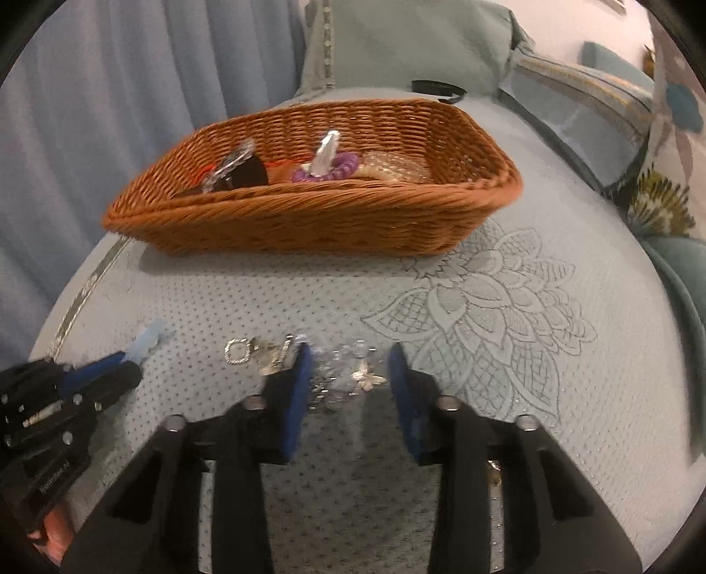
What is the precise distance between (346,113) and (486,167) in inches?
6.47

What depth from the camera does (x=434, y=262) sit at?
0.165m

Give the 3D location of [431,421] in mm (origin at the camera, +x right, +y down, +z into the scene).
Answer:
(24, 40, 72)

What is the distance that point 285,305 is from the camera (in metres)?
0.152

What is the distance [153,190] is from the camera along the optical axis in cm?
19.0

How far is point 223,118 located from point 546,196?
75.1cm

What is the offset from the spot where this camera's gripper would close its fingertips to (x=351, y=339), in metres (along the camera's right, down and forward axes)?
(-0.001, -0.010, 0.005)

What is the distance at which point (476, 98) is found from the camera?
0.627 m

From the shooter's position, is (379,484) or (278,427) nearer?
(278,427)

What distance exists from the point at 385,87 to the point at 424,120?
752 millimetres

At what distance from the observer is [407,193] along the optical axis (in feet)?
0.344

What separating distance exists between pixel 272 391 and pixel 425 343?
78 mm

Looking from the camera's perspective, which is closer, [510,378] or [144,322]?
[510,378]

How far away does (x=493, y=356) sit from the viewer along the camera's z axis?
120 mm

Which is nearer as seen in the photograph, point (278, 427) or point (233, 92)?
point (278, 427)

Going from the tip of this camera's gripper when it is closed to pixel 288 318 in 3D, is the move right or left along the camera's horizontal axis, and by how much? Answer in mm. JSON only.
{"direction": "left", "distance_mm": 36}

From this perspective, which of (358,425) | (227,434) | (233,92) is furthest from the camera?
(233,92)

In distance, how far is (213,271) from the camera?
176 millimetres

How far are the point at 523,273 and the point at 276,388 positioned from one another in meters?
0.159

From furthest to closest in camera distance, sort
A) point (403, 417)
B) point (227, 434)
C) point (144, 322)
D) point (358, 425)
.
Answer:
point (144, 322)
point (358, 425)
point (403, 417)
point (227, 434)

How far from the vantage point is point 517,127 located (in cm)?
41.9

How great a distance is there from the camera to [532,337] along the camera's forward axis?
123 mm

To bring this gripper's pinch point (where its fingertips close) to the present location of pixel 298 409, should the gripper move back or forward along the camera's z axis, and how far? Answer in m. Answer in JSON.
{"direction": "back", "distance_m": 0.047}

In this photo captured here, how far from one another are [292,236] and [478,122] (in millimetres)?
456

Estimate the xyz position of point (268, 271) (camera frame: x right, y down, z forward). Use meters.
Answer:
(-0.054, -0.010, 0.170)

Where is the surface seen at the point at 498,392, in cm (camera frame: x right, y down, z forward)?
(6.9, 5.0, 10.8)

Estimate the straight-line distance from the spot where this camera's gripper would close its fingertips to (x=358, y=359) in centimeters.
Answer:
0.4
